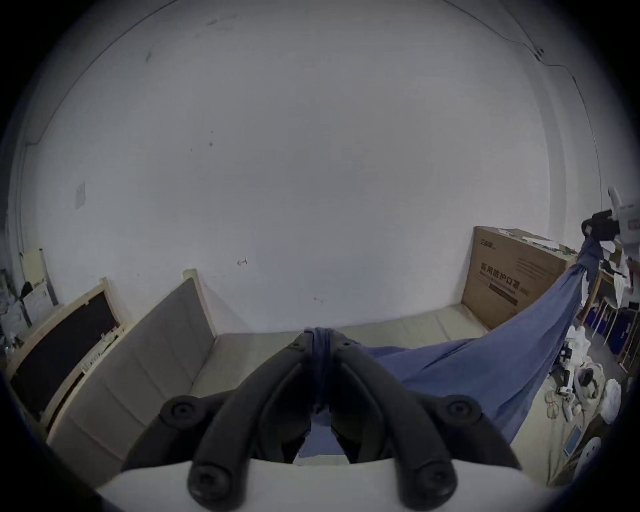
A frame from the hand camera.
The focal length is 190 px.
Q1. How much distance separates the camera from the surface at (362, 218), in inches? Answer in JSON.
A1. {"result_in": 31.2}

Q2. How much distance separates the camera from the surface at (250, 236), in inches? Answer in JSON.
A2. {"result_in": 30.8}

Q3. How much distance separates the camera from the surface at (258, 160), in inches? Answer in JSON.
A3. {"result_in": 27.0}

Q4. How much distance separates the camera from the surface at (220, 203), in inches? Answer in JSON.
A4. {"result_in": 28.6}

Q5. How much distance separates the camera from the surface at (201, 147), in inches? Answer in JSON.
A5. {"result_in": 25.1}

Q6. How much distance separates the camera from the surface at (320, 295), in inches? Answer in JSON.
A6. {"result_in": 35.1}

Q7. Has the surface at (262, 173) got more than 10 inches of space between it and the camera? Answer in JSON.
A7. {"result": true}

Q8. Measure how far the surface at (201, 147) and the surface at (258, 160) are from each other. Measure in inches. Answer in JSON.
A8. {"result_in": 11.3}

